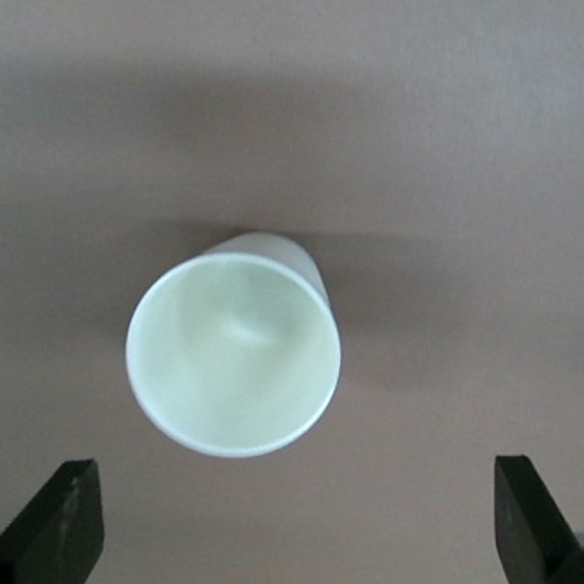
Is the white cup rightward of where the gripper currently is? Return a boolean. False
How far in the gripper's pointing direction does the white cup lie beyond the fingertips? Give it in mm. Estimated 148 millimeters.
